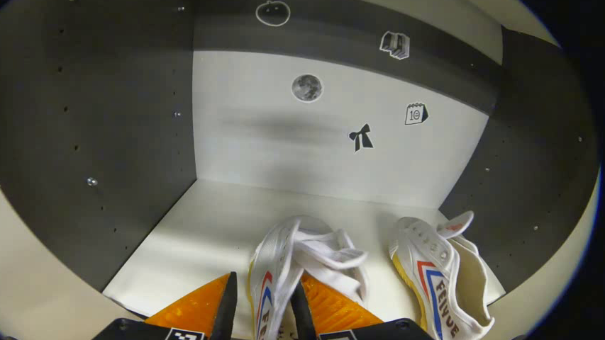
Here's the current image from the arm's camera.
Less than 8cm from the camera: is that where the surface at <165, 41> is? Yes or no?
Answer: no
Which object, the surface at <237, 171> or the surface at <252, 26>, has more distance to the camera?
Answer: surface at <237, 171>
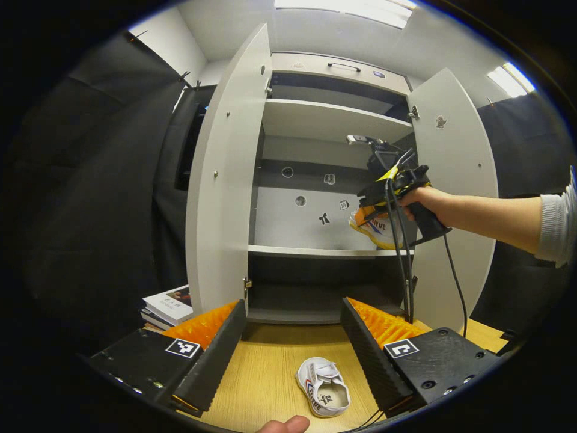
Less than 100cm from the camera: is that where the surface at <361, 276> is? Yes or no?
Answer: yes
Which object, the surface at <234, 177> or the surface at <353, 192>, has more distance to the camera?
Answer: surface at <353, 192>
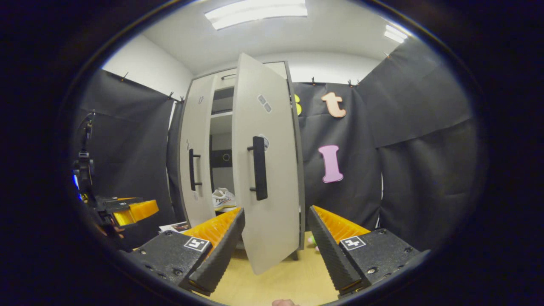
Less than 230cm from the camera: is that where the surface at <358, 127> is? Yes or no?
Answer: yes
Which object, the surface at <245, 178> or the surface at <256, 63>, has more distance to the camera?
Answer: surface at <256, 63>
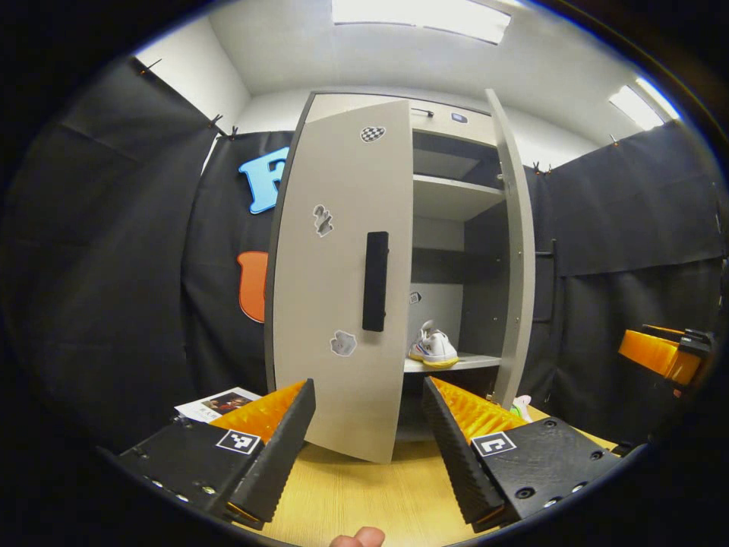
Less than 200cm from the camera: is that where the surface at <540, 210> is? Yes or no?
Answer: yes
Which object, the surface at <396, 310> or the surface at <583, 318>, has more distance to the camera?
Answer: surface at <583, 318>
